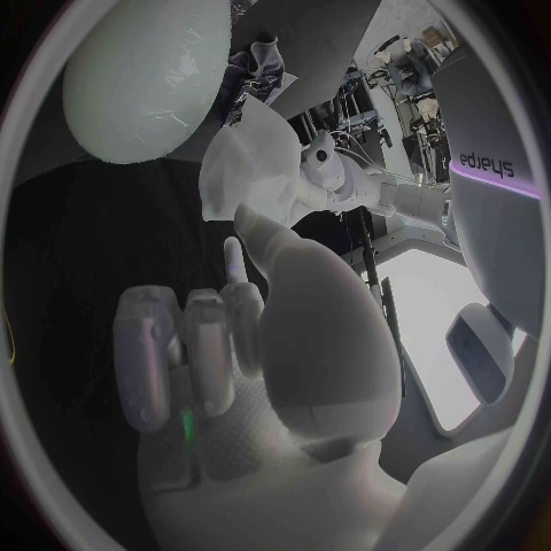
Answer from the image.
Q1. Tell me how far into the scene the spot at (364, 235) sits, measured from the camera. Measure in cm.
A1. 65.3 cm

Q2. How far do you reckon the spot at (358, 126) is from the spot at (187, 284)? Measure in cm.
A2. 150.1 cm

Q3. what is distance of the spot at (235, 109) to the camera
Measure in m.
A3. 0.282 m

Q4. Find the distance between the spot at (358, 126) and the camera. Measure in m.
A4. 0.902 m

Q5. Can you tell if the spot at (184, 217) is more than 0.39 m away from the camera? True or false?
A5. True

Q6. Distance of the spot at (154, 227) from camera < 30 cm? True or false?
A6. False

